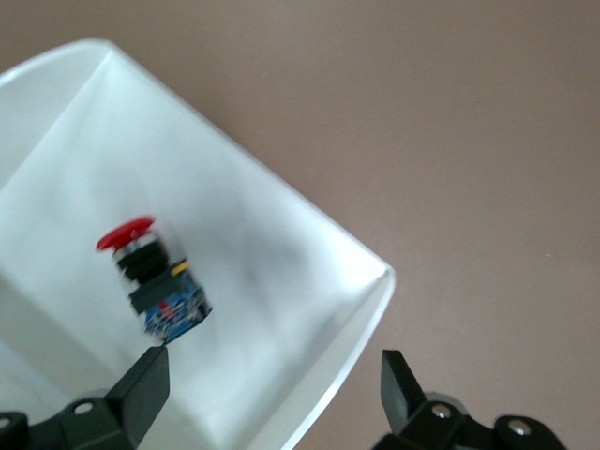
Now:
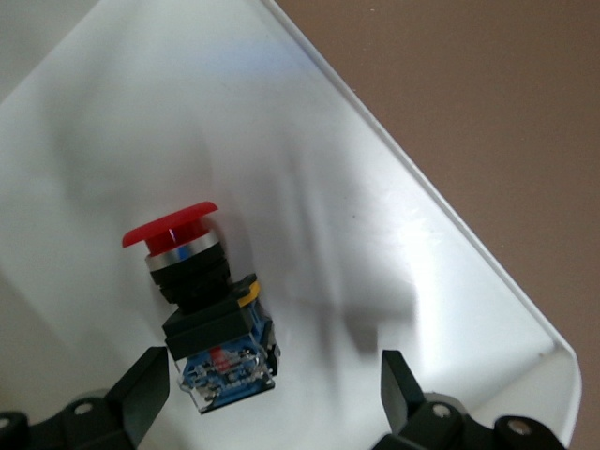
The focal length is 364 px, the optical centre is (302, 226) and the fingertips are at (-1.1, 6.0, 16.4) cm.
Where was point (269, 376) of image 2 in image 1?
[199, 315]
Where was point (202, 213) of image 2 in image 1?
[145, 223]
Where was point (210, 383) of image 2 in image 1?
[162, 326]
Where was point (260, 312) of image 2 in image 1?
[192, 280]
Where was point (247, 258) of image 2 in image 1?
[181, 249]
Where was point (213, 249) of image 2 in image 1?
[154, 243]
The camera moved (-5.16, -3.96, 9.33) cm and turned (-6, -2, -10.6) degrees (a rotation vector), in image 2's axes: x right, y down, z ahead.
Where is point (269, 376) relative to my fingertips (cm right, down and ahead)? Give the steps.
In image 1: (199, 315)
Lens distortion: small
Corrected for the turn = (199, 315) rotated by (6, 2, 10.6) degrees = (203, 256)
Shift in y = 256 - 376 = -120 px
Pixels from centre = 256 - 226 = 30 px
Depth = (focal length * move down - pixels from centre * move ahead) / shift = (364 * (-3.96) - 30 * 9.33) / (-120) = (-1441.44 - 279.9) / (-120) = -1721.34 / (-120) = 14.3 cm
Right of the camera = (x - centre x) * depth / focal length = (269 - 302) * 14.3 / 364 = -1.3 cm
Down from the camera = (y - centre y) * depth / focal length = (376 - 226) * 14.3 / 364 = 5.9 cm
From the fingertips = (right, down, depth) - fingertips = (-1.3, 5.9, 14.3) - (-1.1, 6.0, 16.4) = (-0.2, -0.1, -2.1) cm
Between the fingers? yes
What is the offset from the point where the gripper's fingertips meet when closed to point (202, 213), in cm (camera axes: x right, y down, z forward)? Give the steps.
In image 1: (145, 223)
Lens distortion: small
Corrected for the turn = (145, 223) rotated by (6, 2, 10.6) degrees = (165, 158)
Shift in y = 158 - 213 = -55 px
Pixels from centre = 158 - 226 = -68 px
Depth = (focal length * move down - pixels from centre * move ahead) / shift = (364 * (-3.96) - (-68) * 9.33) / (-55) = (-1441.44 - (-634.44)) / (-55) = -807 / (-55) = 14.7 cm
Right of the camera = (x - centre x) * depth / focal length = (202 - 302) * 14.7 / 364 = -4.0 cm
Down from the camera = (y - centre y) * depth / focal length = (213 - 226) * 14.7 / 364 = -0.5 cm
From the fingertips = (right, down, depth) - fingertips = (-4.0, -0.5, 14.7) - (-1.1, 6.0, 16.4) = (-2.9, -6.5, -1.7) cm
Between the fingers? no
